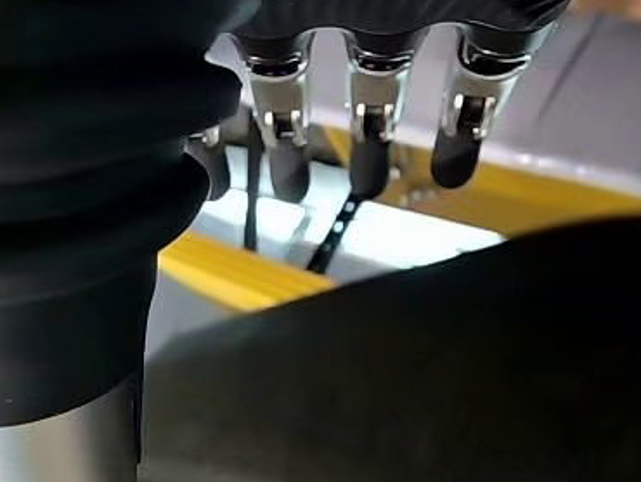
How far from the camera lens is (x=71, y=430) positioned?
0.072 meters

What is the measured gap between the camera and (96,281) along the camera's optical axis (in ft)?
0.203

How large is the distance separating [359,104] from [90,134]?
13.1 centimetres

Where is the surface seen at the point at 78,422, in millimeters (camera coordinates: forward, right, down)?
(71, -31, 24)

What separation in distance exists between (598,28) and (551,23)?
0.288m

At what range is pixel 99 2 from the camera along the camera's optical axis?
49 mm

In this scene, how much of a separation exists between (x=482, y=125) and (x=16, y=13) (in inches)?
5.60

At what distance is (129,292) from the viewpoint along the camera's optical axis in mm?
68

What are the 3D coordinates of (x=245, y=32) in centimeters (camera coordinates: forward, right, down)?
(11.9, -1.5, -4.3)

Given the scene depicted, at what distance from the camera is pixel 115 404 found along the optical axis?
2.94 inches

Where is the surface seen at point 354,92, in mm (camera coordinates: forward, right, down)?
(175, 11, -46)

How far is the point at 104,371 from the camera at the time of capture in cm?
7.0

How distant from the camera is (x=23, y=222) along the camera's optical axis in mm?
56

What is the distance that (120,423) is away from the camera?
0.254 feet

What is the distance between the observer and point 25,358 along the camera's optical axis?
0.205ft
